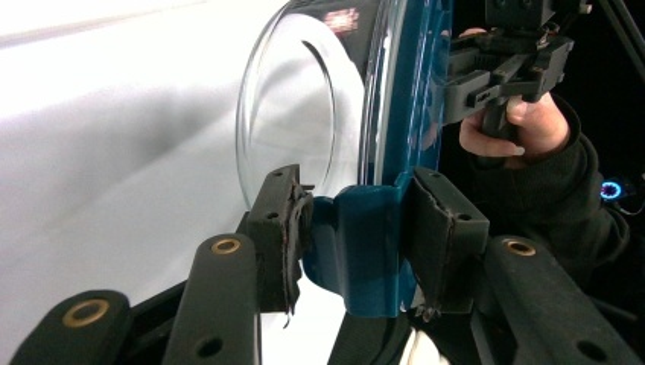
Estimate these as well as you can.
Query: If you measured from the camera, would pixel <40, 104> or pixel <137, 113> be closer?
Result: pixel <40, 104>
Query: Pixel <58, 116> — depth? Measure in millimeters. No need to be exact.
Result: Somewhere near 169 millimeters.
Query: Which object, pixel <394, 209> or pixel <57, 253>, has more distance to the camera?
Result: The more distant is pixel <57, 253>.
Query: Please report how much more distance separates the camera from pixel <9, 213> than from pixel <271, 253>. Measure in millimeters. No need to be exact.
Result: Estimated 63 millimeters.
Query: Find the distance between pixel <58, 116> and pixel <40, 104>. Measure in millimeters. No need to be exact.
Result: Roughly 9 millimeters.
